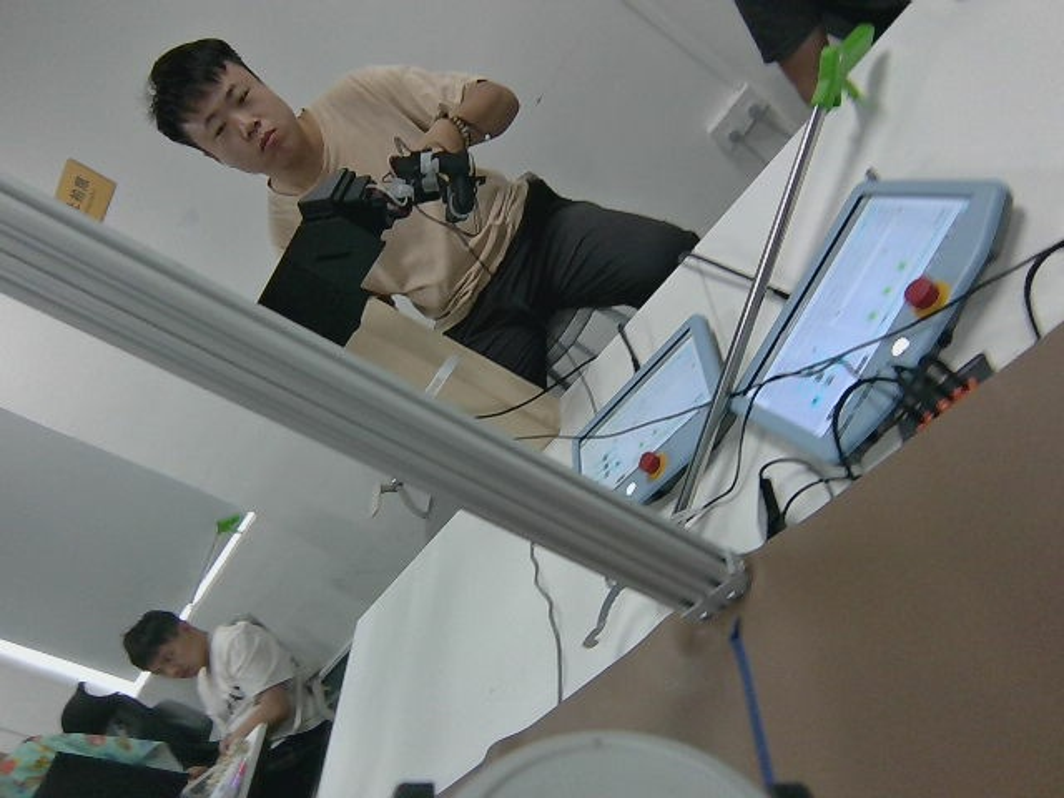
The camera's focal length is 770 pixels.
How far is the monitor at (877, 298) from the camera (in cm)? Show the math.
Real size ≈ 29.7 cm
Edges: (791, 443), (948, 182)
Size in pixels = √((948 - 791)² + (443 - 182)²) = 305 px
Depth = focal length · real size / size in pixels = 770 · 29.7 / 305 = 75.0 cm
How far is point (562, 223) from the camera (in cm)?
159.4
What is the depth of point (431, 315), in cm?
175.7
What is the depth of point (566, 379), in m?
1.362
